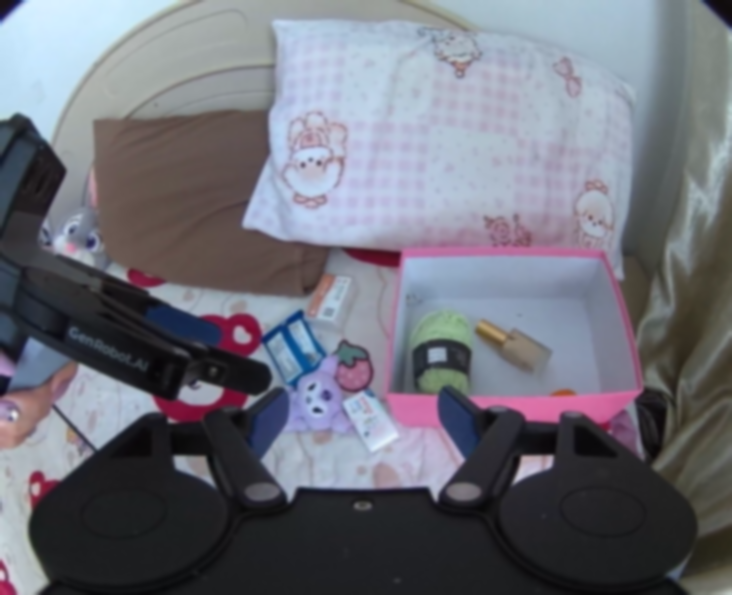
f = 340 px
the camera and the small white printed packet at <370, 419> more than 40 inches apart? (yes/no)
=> No
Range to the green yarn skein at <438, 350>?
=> 15.0 inches
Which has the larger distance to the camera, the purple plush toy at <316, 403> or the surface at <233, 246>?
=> The surface at <233, 246>
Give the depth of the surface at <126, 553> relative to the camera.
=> 1.3 inches
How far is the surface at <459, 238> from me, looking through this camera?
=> 20.2 inches
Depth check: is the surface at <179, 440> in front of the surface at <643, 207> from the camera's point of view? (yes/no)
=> Yes
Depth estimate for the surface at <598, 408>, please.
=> 12.0 inches
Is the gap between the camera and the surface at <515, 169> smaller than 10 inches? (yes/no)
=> No
